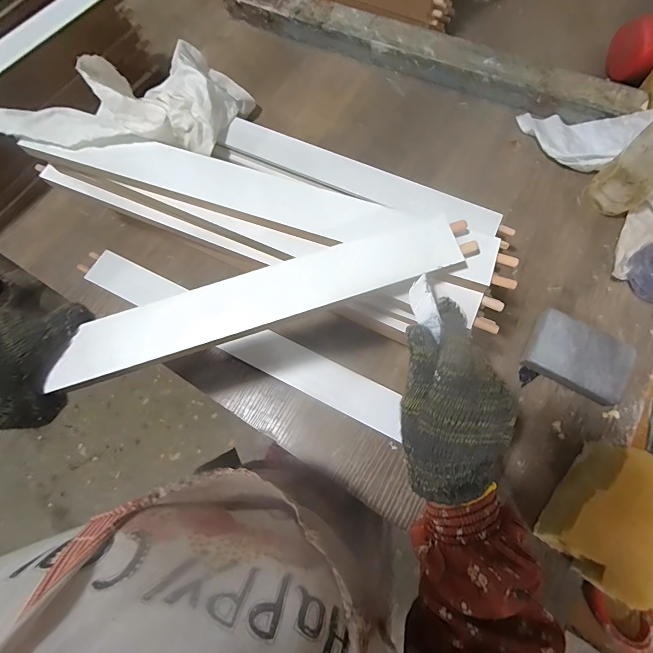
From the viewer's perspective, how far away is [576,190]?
0.459 m

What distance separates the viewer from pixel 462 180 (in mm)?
488

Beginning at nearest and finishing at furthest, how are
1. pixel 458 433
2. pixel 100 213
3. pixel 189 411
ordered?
1. pixel 458 433
2. pixel 100 213
3. pixel 189 411

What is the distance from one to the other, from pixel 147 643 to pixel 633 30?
0.778 metres

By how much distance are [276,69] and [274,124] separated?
11.7cm

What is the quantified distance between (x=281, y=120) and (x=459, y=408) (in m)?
0.497

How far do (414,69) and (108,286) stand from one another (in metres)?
0.532

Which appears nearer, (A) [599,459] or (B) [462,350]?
(B) [462,350]

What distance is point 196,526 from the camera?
9.84 inches

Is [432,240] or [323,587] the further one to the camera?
[432,240]

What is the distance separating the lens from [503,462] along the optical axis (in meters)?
0.387

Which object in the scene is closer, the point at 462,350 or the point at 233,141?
the point at 462,350

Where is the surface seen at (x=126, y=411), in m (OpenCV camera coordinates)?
(-0.694, 0.290, 1.314)

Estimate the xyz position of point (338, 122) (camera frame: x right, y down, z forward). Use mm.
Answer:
(20, -307, 529)

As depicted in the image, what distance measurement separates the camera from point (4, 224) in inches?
20.24

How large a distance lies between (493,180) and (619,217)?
16.4 cm

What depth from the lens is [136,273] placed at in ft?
1.547

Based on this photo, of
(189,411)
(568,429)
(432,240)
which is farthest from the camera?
(189,411)

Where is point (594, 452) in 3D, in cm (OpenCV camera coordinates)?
(27.6, 12.9, 36.7)

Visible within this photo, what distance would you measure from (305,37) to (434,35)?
203 millimetres

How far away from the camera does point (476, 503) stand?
267 mm

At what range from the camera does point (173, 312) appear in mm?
286

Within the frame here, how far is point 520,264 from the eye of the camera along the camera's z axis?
45.0cm
